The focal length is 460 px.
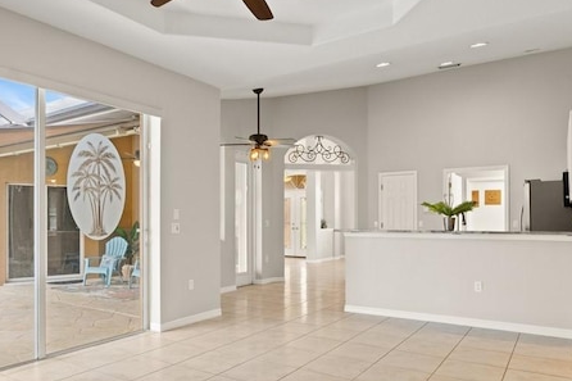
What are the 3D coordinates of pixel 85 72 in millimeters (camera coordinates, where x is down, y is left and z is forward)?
(-1100, 1880, 4238)

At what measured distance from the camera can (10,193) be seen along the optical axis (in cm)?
374

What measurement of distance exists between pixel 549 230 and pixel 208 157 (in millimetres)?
4533

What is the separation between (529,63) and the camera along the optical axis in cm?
688

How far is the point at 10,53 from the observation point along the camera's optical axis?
3.61m

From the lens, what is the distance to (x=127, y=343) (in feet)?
14.6

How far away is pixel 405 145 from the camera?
7881 millimetres

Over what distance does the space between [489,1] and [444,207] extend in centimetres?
244

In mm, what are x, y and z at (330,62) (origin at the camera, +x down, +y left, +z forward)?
(-1431, -485, 5278)

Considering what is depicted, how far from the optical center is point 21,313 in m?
3.79

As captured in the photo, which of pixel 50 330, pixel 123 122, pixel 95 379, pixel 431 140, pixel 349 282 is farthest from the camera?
pixel 431 140

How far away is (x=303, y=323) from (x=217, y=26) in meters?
3.38

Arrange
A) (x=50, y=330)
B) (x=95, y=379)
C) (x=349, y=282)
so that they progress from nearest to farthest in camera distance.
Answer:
(x=95, y=379)
(x=50, y=330)
(x=349, y=282)

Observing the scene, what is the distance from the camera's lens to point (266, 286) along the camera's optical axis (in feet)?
27.3

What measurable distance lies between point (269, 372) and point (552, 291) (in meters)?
3.26

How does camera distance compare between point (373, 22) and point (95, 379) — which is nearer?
point (95, 379)

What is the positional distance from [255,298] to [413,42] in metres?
4.29

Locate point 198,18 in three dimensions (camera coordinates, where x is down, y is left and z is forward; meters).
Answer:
(-1.62, 0.84, 4.39)

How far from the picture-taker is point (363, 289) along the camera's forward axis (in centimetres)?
603

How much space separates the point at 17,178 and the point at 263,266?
555cm

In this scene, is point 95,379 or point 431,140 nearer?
point 95,379

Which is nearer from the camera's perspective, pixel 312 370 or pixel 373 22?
pixel 312 370

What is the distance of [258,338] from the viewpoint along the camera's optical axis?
469 cm
